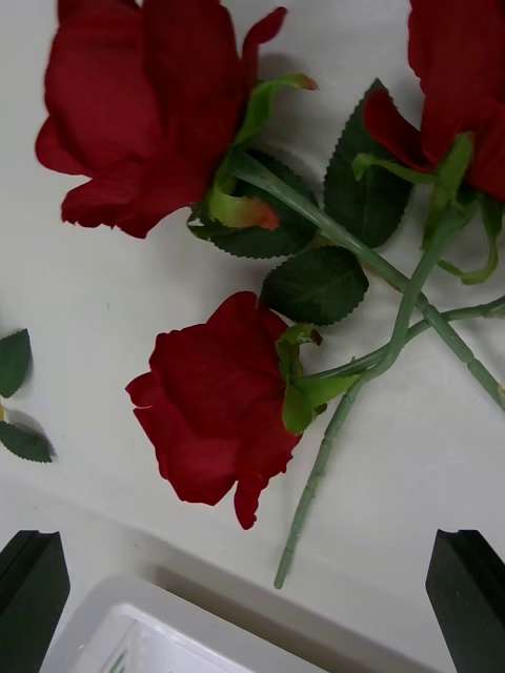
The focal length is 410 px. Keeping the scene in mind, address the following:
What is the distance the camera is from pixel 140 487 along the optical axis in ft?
0.917

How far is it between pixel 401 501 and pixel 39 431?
0.243 metres

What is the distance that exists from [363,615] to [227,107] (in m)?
0.288

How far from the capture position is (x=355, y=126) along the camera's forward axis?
6.04 inches

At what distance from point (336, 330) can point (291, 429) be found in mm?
64

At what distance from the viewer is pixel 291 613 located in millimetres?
276

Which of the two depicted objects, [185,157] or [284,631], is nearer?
[185,157]

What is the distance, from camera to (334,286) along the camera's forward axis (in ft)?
0.557

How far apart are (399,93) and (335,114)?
2.4cm

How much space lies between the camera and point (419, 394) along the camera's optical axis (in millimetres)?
191

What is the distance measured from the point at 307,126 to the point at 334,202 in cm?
3.3

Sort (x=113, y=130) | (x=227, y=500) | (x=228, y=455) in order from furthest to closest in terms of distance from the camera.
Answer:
1. (x=227, y=500)
2. (x=228, y=455)
3. (x=113, y=130)

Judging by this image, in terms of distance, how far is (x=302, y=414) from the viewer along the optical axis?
155 mm

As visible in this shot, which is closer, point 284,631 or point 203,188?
point 203,188

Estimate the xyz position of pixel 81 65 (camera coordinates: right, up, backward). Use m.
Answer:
(-0.049, 0.078, -0.118)

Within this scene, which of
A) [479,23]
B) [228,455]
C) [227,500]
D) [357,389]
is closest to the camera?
[479,23]

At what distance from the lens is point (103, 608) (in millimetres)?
264

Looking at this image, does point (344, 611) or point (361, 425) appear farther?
point (344, 611)

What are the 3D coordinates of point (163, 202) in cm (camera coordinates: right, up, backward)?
(-2.9, 4.5, -13.7)

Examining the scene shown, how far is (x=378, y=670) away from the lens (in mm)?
269

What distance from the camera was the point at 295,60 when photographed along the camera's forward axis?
0.158 meters

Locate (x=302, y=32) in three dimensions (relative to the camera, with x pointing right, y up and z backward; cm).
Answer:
(2.0, 11.5, -15.4)

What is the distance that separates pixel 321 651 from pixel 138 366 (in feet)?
0.766
